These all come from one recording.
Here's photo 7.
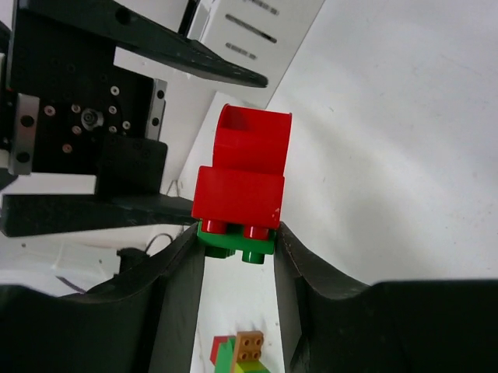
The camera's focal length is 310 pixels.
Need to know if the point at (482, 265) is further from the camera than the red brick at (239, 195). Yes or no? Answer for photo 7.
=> Yes
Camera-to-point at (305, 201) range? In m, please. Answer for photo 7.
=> 0.355
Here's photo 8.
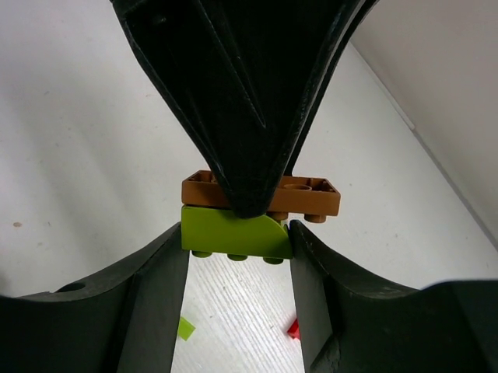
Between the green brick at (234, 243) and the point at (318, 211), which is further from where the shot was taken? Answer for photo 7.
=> point at (318, 211)
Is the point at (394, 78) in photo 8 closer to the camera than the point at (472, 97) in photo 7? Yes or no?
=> No
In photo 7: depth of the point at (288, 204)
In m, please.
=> 0.383
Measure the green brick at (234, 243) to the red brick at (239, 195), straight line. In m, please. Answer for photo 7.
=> 0.020
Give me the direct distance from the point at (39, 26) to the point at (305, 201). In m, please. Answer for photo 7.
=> 0.280
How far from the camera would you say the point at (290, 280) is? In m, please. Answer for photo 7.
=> 0.084
